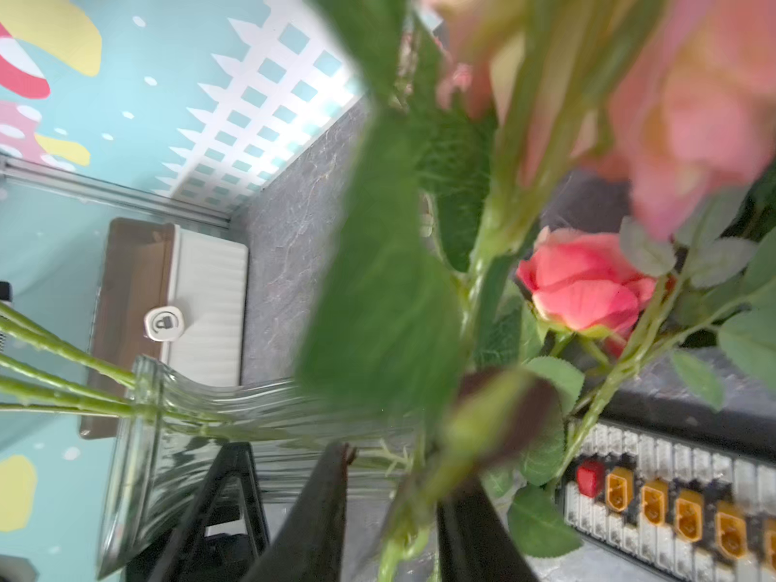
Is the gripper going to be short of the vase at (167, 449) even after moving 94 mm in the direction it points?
No.

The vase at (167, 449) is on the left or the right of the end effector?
Left.

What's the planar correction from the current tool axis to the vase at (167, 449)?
111 mm left, 55 mm down.

